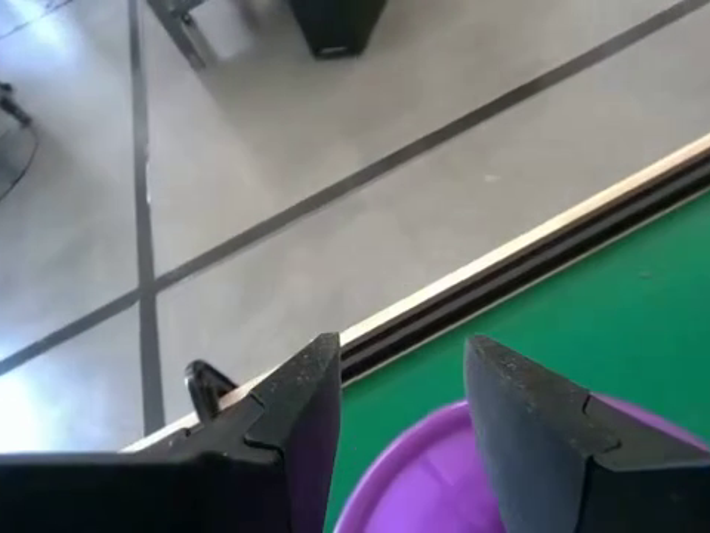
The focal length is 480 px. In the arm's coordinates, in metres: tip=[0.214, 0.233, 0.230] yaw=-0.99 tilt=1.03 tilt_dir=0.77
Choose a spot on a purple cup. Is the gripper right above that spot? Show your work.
Purple cup: at (443, 477)
Spot straight below the gripper: (495, 529)
Error right in the image ≈ -0.015 m
Error up in the image ≈ 0.008 m
Image right, in the arm's axes = (cos(yaw), sin(yaw)) = (cos(-0.99), sin(-0.99)) = (0.549, -0.836)
Image up, in the arm's axes = (-sin(yaw), cos(yaw)) = (0.836, 0.549)
Move = error right * image right + error up * image up = -0.015 * (0.549, -0.836) + 0.008 * (0.836, 0.549) = (-0.002, 0.017) m
Goal = tip + move = (0.214, 0.233) + (-0.002, 0.017) = (0.212, 0.250) m
Length of the move = sqrt((-0.002)^2 + 0.017^2) = 0.017 m
Lined up (within 0.02 m)? 0.017 < 0.02, so yes
